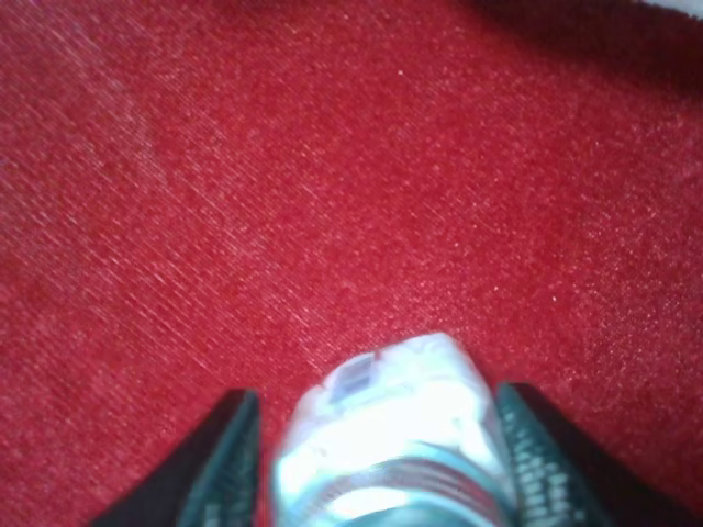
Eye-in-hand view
The point at <13, 360> has a depth from the camera of 16.8 centimeters.
As far as I can tell, the point at <526, 33> is 15.7 centimeters from the camera.
The image puts the point at <187, 107> at a depth of 16.1 centimeters.
In camera coordinates, the point at <211, 373> has a depth of 16.6 centimeters.
